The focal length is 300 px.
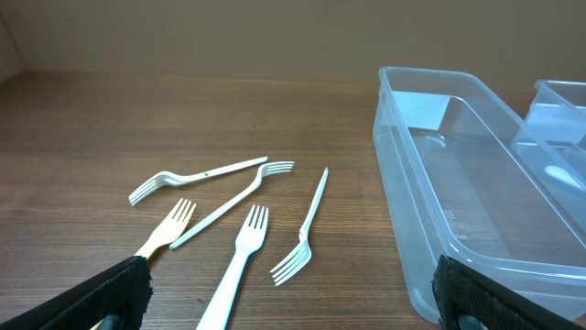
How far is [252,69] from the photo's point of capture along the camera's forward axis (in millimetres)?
590

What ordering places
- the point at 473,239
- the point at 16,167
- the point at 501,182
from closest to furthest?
the point at 473,239 < the point at 501,182 < the point at 16,167

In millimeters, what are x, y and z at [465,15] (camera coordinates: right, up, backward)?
(303, 266, -520)

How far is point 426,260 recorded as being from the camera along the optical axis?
220 millimetres

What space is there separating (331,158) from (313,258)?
0.16 m

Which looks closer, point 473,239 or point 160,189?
point 473,239

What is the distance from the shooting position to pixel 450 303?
0.09 m

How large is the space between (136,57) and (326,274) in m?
0.55

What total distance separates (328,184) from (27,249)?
30.5 centimetres

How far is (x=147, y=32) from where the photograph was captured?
1.802 feet

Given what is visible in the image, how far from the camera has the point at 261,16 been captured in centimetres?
52.9

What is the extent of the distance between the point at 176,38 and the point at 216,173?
0.34 m

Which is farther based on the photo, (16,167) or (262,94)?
(262,94)

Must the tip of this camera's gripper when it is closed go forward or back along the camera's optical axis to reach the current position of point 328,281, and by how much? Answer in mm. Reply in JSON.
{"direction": "forward", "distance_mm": 164}

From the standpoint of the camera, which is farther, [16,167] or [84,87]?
[84,87]

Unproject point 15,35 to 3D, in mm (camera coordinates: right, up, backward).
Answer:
(-525, 246, -556)

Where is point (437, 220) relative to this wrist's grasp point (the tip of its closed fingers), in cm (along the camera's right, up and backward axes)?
(9.6, -0.2, -10.0)

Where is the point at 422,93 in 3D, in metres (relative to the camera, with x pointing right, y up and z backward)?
(0.182, 0.102, -0.419)

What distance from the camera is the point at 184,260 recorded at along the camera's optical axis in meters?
0.27

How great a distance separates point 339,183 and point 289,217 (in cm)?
8.3

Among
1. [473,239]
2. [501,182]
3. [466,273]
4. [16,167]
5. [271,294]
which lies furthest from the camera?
[16,167]

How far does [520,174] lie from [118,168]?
45.3 centimetres

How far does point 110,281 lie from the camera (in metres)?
0.08

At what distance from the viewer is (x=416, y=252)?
0.25m

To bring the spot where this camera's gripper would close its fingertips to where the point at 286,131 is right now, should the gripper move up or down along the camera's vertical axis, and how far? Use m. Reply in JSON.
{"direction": "up", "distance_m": 0.086}

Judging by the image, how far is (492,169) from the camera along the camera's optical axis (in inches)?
13.76

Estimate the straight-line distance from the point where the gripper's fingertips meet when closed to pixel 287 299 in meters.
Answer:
0.17
